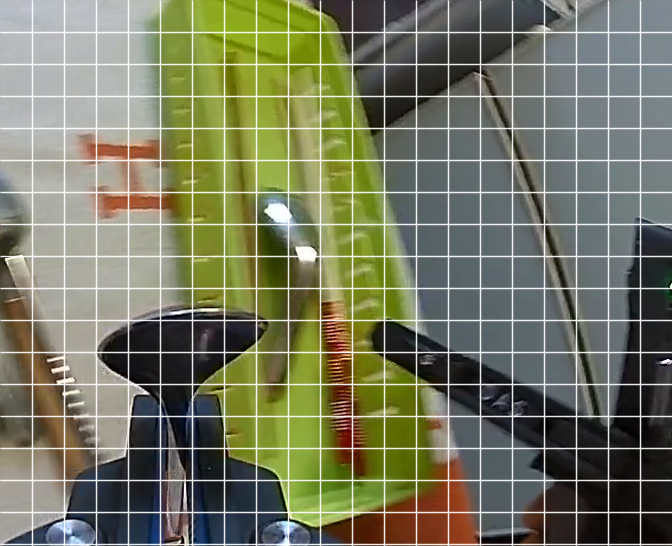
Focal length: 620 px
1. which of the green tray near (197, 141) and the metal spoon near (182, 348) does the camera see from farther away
The green tray
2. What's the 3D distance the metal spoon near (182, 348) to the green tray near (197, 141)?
21.2 centimetres
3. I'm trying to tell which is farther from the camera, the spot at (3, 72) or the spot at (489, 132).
The spot at (489, 132)
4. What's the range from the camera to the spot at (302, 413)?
32.0 centimetres
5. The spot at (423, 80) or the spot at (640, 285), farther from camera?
The spot at (423, 80)
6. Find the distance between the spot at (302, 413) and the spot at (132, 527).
24.5 centimetres
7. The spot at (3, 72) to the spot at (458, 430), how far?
67.9 centimetres
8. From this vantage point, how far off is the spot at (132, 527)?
7.8 centimetres
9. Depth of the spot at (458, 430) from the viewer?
77.6 centimetres
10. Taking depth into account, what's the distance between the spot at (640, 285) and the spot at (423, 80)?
67.4 centimetres
